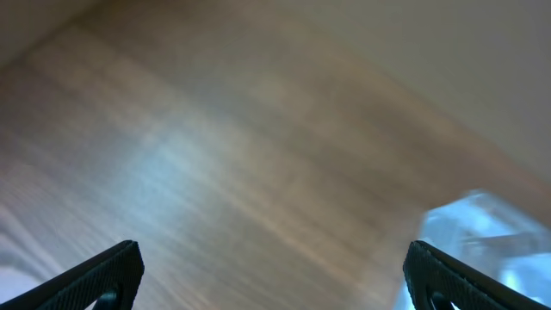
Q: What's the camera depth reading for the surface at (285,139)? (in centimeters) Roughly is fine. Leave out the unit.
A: 48
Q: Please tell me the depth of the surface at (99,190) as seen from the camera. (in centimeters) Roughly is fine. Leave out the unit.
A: 39
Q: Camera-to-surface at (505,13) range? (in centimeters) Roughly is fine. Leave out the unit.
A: 37
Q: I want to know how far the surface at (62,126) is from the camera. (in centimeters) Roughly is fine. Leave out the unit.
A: 41
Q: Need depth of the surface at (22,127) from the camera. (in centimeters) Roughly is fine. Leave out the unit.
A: 40
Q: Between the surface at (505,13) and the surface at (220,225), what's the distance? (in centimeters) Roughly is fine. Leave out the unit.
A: 49
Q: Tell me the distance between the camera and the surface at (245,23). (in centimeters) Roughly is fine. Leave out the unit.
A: 55
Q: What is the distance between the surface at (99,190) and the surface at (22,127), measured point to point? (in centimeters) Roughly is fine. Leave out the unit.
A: 15
